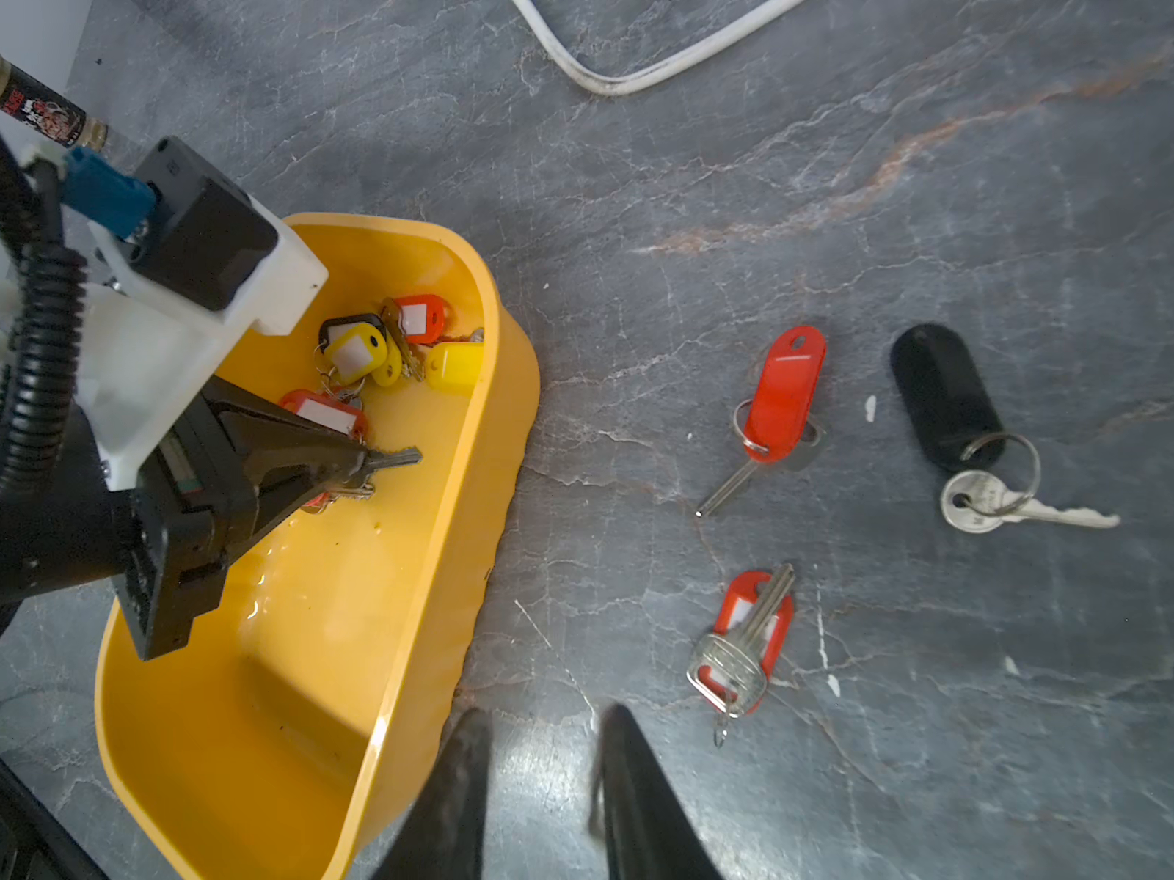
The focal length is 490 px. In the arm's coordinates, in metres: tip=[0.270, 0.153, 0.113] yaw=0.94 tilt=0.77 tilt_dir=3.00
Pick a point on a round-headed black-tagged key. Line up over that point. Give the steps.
Round-headed black-tagged key: pixel (952, 413)
Going straight down, the gripper lands at: (662, 632)
Gap right in the picture ≈ 0.097 m
Gap up in the picture ≈ 0.070 m
Picture right, in the arm's axes = (cos(yaw), sin(yaw)) = (cos(0.94), sin(0.94)) = (0.590, 0.808)
Picture up, in the arm's axes = (-sin(yaw), cos(yaw)) = (-0.808, 0.590)
Move = gap right × picture right + gap up × picture up = 0.097 × (0.590, 0.808) + 0.070 × (-0.808, 0.590) = (0.001, 0.120) m
New position = tip + move = (0.270, 0.153) + (0.001, 0.120) = (0.271, 0.273) m
Distance to move = √(0.001² + 0.120²) = 0.120 m
Lined up to begin with (within 0.02 m)? 0.120 ≥ 0.02, so no
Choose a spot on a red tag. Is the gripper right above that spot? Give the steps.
Red tag: pixel (776, 419)
Going straight down, the gripper lands at: (662, 632)
Gap right in the picture ≈ 0.046 m
Gap up in the picture ≈ 0.072 m
Picture right, in the arm's axes = (cos(yaw), sin(yaw)) = (cos(0.94), sin(0.94)) = (0.590, 0.808)
Picture up, in the arm's axes = (-sin(yaw), cos(yaw)) = (-0.808, 0.590)
Move = gap right × picture right + gap up × picture up = 0.046 × (0.590, 0.808) + 0.072 × (-0.808, 0.590) = (-0.031, 0.080) m
New position = tip + move = (0.270, 0.153) + (-0.031, 0.080) = (0.239, 0.233) m
Distance to move = √((-0.031)² + 0.080²) = 0.086 m
Lined up (within 0.02 m)? 0.086 ≥ 0.02, so no
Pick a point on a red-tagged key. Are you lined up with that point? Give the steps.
Red-tagged key: pixel (424, 306)
Going straight down, the gripper lands at: (662, 632)
Gap right in the picture ≈ -0.111 m
Gap up in the picture ≈ 0.140 m
Picture right, in the arm's axes = (cos(yaw), sin(yaw)) = (cos(0.94), sin(0.94)) = (0.590, 0.808)
Picture up, in the arm's axes = (-sin(yaw), cos(yaw)) = (-0.808, 0.590)
Move = gap right × picture right + gap up × picture up = -0.111 × (0.590, 0.808) + 0.140 × (-0.808, 0.590) = (-0.179, -0.007) m
New position = tip + move = (0.270, 0.153) + (-0.179, -0.007) = (0.091, 0.146) m
Distance to move = √((-0.179)² + (-0.007)²) = 0.179 m
Lined up (within 0.02 m)? 0.179 ≥ 0.02, so no
